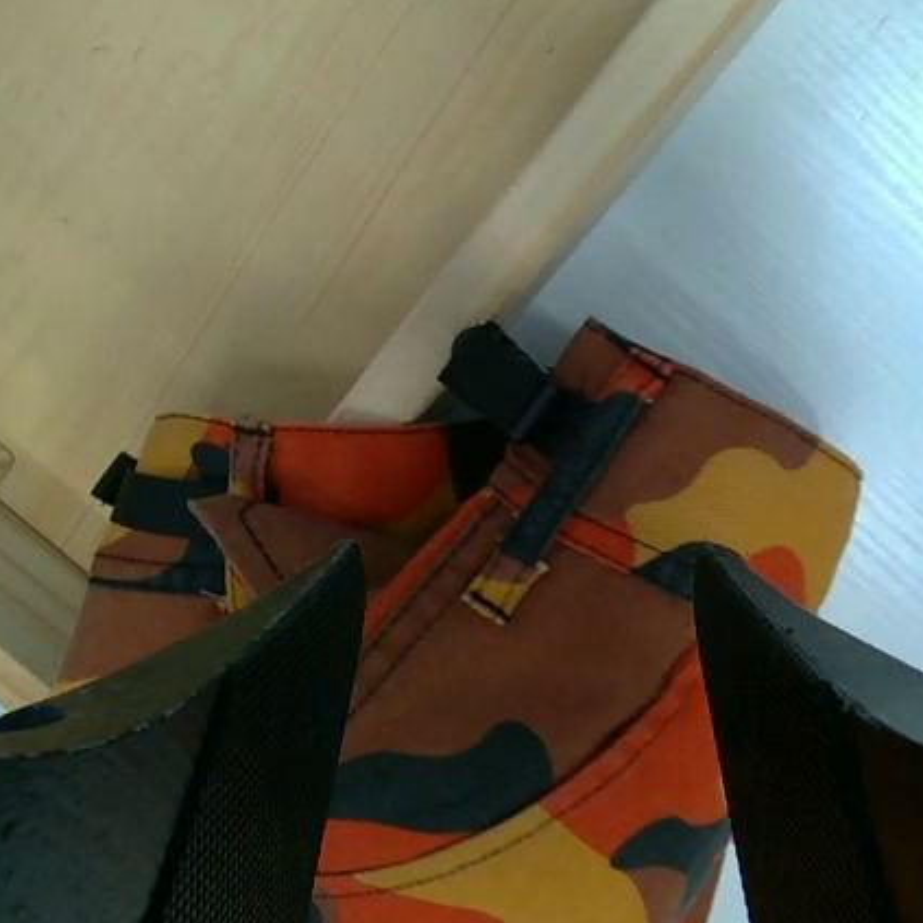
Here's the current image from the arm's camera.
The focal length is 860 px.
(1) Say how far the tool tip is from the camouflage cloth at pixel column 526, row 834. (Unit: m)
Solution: 0.079
